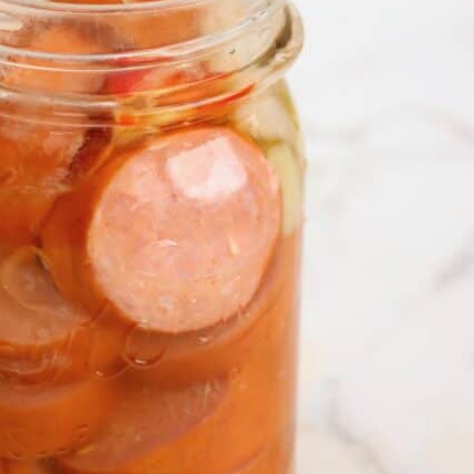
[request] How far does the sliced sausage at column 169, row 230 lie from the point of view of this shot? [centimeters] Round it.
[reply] 46
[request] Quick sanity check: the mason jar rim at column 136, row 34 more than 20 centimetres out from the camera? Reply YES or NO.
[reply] YES
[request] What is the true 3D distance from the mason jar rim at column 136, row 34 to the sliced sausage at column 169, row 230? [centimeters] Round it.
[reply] 4
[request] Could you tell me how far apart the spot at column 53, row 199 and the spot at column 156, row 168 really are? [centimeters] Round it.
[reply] 2
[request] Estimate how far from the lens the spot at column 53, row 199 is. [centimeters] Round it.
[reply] 46
